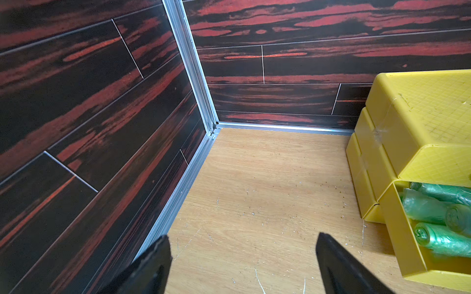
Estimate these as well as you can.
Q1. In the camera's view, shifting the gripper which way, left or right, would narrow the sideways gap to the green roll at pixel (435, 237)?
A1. right

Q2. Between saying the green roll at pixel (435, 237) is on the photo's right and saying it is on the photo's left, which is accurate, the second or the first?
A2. the first

